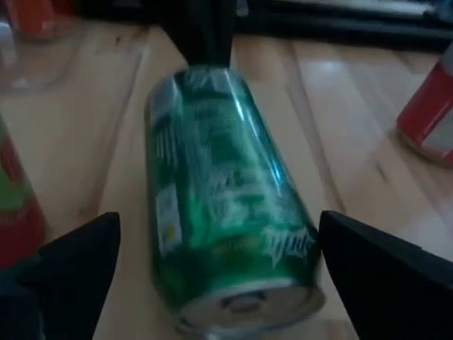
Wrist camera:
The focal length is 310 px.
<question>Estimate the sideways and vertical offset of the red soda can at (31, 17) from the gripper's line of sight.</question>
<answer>left by 15.4 centimetres, then up by 9.0 centimetres</answer>
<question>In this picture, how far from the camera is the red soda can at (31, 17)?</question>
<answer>approximately 28.3 centimetres</answer>
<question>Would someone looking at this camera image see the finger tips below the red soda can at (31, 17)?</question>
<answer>yes</answer>
